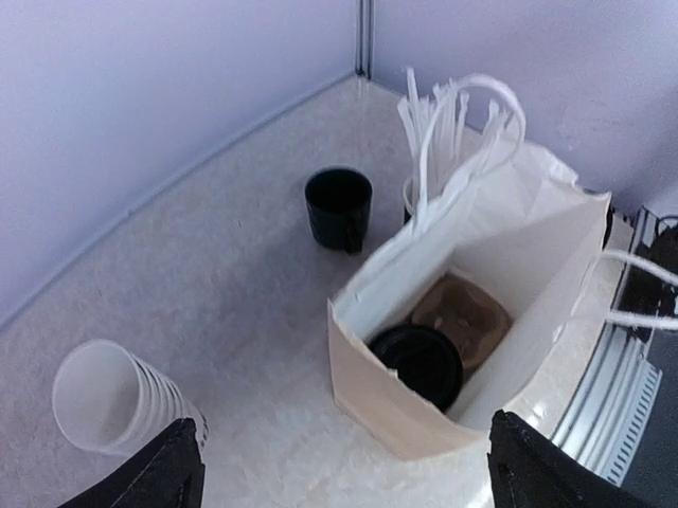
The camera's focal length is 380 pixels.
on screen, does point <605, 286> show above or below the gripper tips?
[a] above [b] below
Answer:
a
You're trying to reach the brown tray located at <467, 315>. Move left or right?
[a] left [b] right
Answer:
b
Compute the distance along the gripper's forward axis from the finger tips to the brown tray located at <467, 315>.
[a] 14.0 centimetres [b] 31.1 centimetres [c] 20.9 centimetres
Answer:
b
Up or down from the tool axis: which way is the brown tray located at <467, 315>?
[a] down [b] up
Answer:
a
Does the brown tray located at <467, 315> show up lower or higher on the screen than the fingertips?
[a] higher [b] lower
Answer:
a
